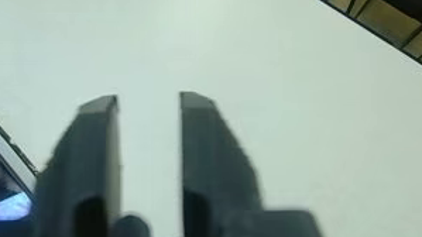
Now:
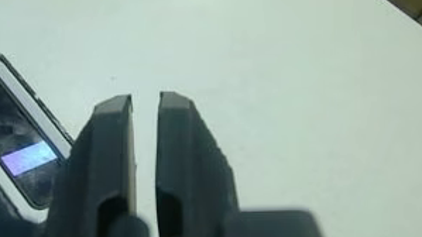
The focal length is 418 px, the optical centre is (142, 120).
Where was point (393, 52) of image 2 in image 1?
[374, 80]
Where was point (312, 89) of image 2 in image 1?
[294, 120]
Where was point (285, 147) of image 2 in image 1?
[268, 179]
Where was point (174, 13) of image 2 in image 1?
[153, 53]
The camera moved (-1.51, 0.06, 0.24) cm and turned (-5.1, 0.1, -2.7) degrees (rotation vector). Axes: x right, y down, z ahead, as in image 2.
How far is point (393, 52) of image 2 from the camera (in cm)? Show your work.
Same point in image 1: (374, 80)
Lens distortion: small
Without the rotation = (374, 80) rotated by (5.1, -0.1, 2.7) degrees = (378, 53)
Shift in x = 378 − 393 = -15 px
Pixels from centre = 378 − 142 = 236 px
Depth = (focal length × move right − pixels from centre × move ahead) ÷ shift = (418 × (-1.51) − 236 × 0.24) ÷ (-15) = (-631.18 − 56.64) ÷ (-15) = -687.82 ÷ (-15) = 45.9 cm
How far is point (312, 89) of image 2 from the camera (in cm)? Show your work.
Same point in image 1: (294, 120)
Lens distortion: small
Without the rotation = (294, 120) rotated by (5.1, -0.1, 2.7) degrees = (294, 90)
Shift in x = 294 − 312 = -18 px
Pixels from centre = 294 − 142 = 152 px
Depth = (focal length × move right − pixels from centre × move ahead) ÷ shift = (418 × (-1.51) − 152 × 0.24) ÷ (-18) = (-631.18 − 36.48) ÷ (-18) = -667.66 ÷ (-18) = 37.1 cm
